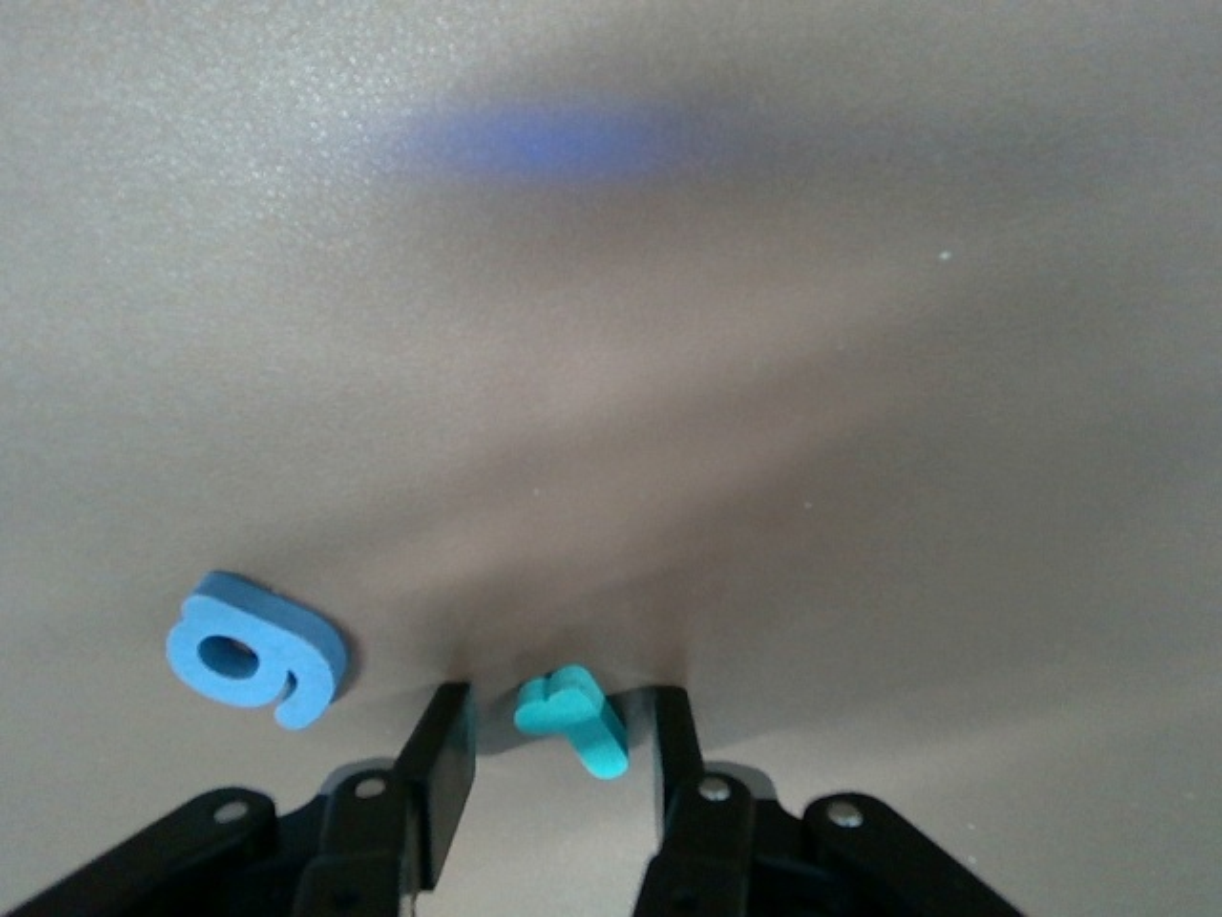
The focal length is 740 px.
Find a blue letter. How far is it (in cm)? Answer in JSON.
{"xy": [260, 648], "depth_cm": 14.0}
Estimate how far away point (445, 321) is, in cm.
12.4
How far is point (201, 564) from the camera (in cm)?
14.2
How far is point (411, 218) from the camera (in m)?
0.118
